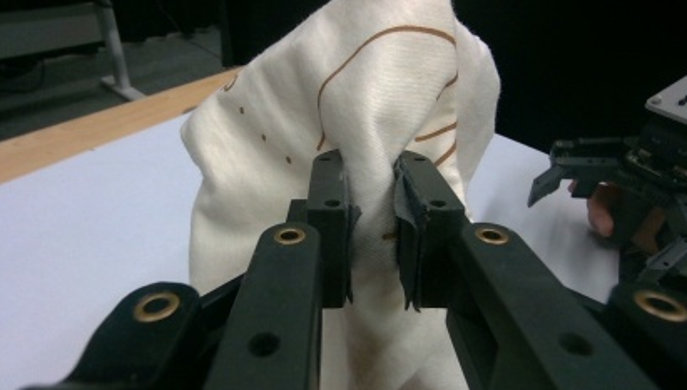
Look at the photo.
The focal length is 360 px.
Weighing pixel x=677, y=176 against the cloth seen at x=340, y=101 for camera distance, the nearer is the cloth seen at x=340, y=101.
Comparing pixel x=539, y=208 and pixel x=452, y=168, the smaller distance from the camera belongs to pixel x=452, y=168.
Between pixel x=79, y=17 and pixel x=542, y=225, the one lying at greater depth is pixel x=79, y=17.
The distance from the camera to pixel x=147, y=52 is 2.132 meters.
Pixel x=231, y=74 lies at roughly 0.606 meters from the camera.
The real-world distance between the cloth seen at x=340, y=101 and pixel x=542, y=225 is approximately 0.370 meters.
